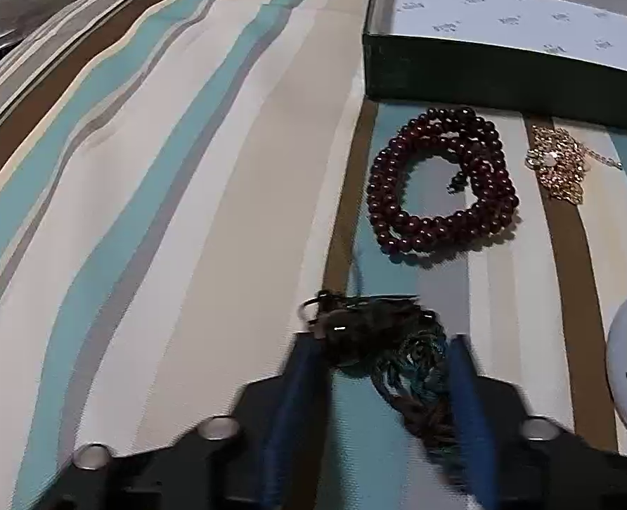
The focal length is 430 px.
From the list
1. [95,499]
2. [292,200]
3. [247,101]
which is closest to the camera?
[95,499]

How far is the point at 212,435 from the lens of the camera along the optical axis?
2.87 inches

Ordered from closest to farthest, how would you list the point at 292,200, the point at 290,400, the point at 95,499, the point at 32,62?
the point at 95,499 < the point at 290,400 < the point at 292,200 < the point at 32,62

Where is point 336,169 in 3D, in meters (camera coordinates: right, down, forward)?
(0.009, -0.035, 0.177)

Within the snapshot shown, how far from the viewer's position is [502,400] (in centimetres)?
8.0

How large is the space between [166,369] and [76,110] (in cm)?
19.2

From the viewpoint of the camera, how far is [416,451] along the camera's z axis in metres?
0.110

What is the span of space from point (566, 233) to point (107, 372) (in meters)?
0.175

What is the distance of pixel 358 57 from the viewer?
233 mm

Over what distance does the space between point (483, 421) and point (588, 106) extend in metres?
0.186

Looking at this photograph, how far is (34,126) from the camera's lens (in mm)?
234

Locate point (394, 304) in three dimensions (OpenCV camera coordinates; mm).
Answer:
(24, 15, 129)

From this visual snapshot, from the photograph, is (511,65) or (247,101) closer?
(511,65)

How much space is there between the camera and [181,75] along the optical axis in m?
0.239

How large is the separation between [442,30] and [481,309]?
0.675 ft

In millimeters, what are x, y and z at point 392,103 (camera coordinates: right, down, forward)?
(38, -75, 203)

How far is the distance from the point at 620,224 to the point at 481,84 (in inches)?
3.69

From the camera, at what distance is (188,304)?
0.145 metres

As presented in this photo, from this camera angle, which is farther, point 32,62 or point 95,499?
point 32,62

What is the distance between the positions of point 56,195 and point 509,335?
20.6cm

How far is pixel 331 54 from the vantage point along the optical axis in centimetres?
23.8

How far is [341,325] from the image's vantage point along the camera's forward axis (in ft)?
0.412

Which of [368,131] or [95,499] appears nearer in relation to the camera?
[95,499]
